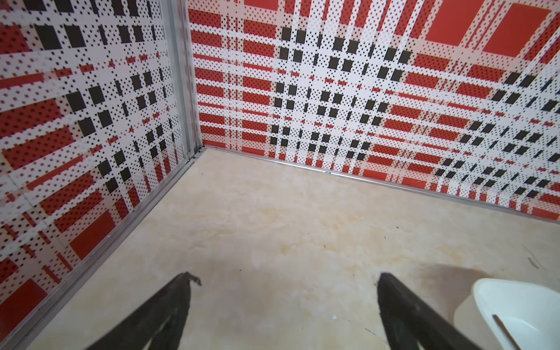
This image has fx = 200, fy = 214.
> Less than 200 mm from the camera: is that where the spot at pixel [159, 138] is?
nope
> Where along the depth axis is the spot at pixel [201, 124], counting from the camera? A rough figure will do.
541 mm
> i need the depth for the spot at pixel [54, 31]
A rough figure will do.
226 mm
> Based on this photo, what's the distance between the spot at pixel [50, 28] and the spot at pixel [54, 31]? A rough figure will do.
4 mm
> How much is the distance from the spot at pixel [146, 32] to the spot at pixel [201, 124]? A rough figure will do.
222 mm
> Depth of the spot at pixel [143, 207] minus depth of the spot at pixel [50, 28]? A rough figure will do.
172 mm
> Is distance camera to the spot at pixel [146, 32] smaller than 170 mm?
nope
